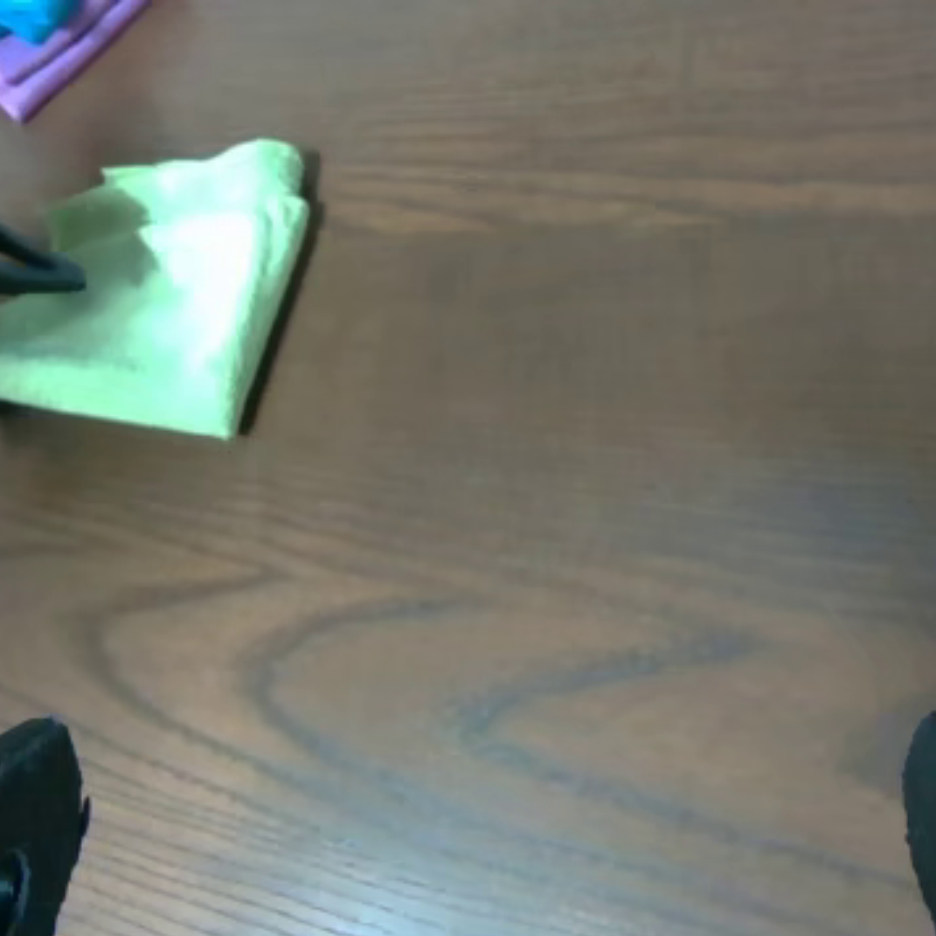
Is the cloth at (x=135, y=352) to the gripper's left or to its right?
left

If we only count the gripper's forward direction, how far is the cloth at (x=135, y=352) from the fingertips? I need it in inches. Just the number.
12.7

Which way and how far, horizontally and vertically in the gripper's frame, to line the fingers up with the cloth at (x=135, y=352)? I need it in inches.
6.6 to the left / 1.9 down

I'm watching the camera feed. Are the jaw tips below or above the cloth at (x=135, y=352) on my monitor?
below

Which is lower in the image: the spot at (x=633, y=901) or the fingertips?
the spot at (x=633, y=901)

